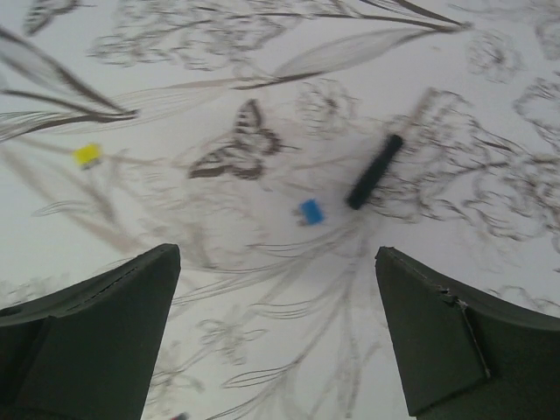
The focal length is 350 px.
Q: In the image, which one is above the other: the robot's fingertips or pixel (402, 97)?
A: pixel (402, 97)
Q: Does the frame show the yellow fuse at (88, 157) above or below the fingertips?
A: above
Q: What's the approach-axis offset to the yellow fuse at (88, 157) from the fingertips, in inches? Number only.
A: 5.3
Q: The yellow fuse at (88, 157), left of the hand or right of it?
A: left
